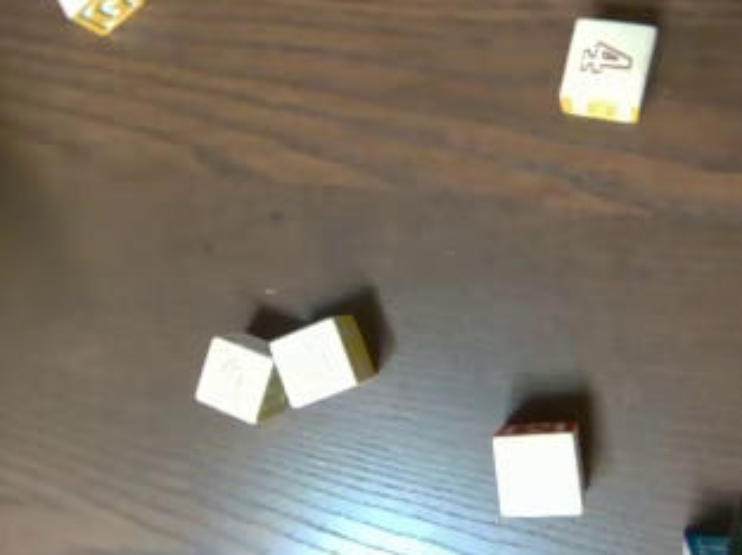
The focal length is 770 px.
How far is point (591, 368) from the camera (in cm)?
31.2
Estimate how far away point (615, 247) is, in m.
0.311
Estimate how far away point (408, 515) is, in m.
0.334
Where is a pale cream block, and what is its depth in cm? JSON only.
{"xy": [323, 359], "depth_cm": 31.8}
